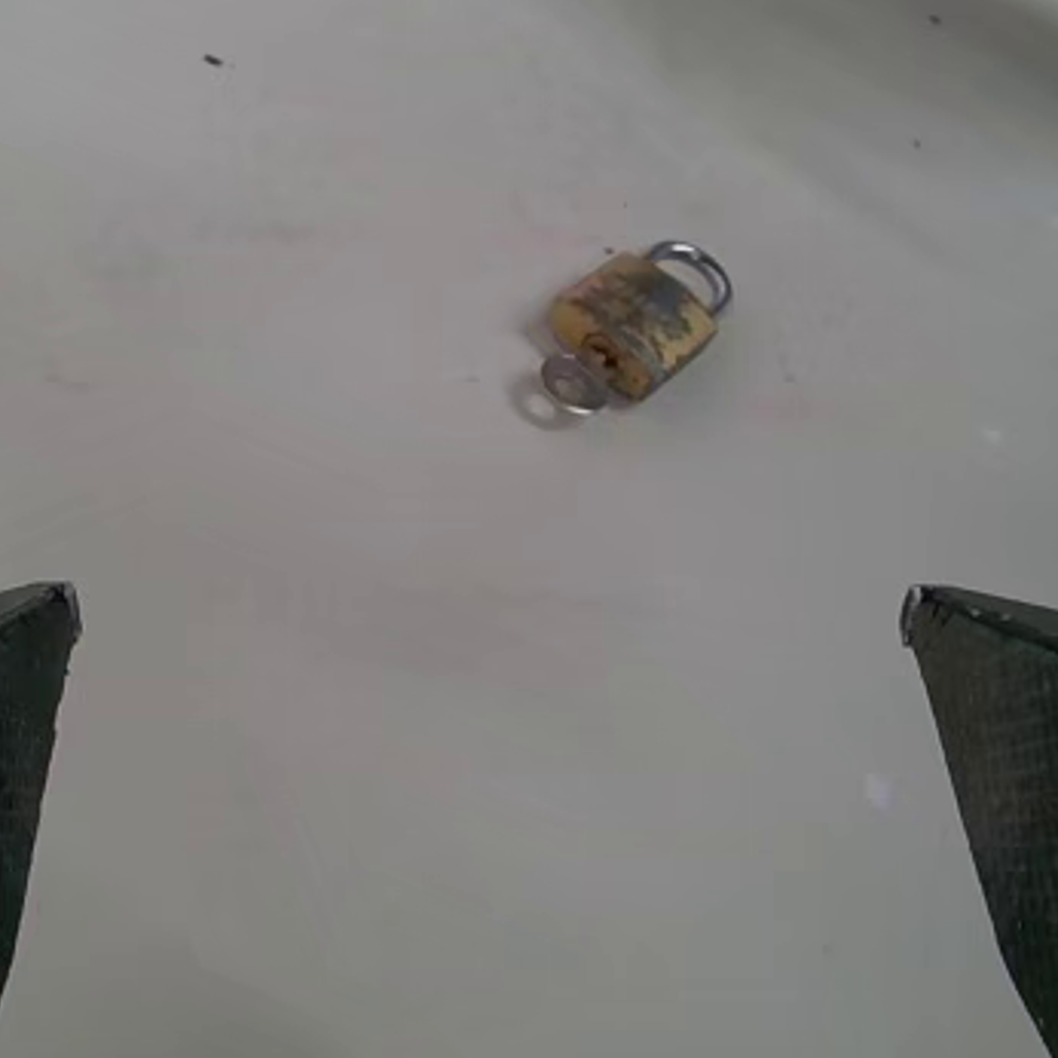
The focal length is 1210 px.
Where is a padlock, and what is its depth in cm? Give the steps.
Position in the image: (631, 322)
Edge pixels: (591, 272), (670, 377)
Size in pixels = sqrt((670 - 591)^2 + (377 - 272)^2) = 131 px
Real size: about 2.4 cm
Distance from the camera = focal length * real size / size in pixels = 1210 * 2.4 / 131 = 22.2 cm
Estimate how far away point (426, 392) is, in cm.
19.7
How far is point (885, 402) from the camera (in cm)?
22.3
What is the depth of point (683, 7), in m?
0.294
